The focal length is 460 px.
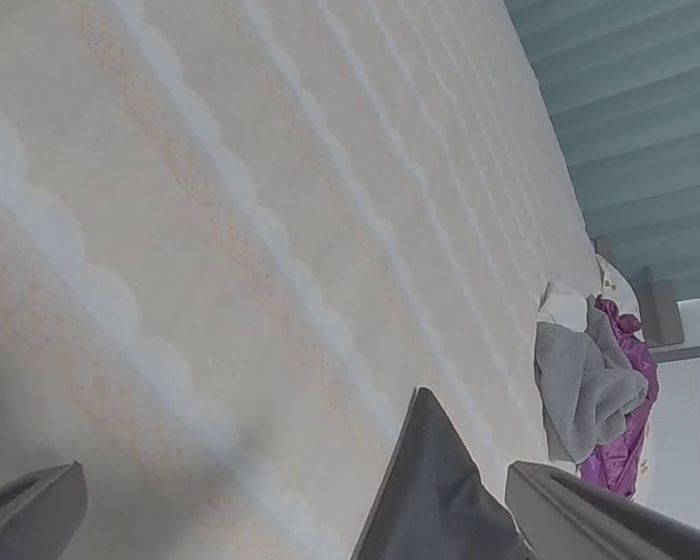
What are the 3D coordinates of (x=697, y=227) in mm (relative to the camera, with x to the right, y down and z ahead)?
(1304, -178, 1508)

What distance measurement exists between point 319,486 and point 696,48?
5.496 feet

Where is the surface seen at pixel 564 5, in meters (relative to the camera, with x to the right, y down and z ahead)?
(0.696, -0.845, 1.251)

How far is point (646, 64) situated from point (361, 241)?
1.539 m

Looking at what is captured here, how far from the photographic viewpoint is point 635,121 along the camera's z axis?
138.9 centimetres

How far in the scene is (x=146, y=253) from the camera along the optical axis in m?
0.140

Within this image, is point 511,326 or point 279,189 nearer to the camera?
point 279,189

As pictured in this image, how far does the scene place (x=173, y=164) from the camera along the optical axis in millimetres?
153

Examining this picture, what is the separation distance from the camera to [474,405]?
345mm

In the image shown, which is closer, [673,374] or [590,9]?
[590,9]

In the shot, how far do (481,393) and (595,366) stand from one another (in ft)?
0.835

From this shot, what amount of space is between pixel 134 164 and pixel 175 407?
82 mm

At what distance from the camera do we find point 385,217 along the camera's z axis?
0.274m

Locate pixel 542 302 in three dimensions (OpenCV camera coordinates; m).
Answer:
(0.251, 0.031, 0.585)

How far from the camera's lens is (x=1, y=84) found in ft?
0.336

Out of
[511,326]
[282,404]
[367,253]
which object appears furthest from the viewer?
[511,326]

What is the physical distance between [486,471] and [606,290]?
117.8 centimetres

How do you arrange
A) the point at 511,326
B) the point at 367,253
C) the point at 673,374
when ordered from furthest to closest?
the point at 673,374 → the point at 511,326 → the point at 367,253

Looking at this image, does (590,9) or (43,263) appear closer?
(43,263)

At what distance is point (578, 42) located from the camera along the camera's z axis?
4.296 feet

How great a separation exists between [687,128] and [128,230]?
5.780ft

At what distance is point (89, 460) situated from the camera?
0.112 m

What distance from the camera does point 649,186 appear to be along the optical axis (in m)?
1.502
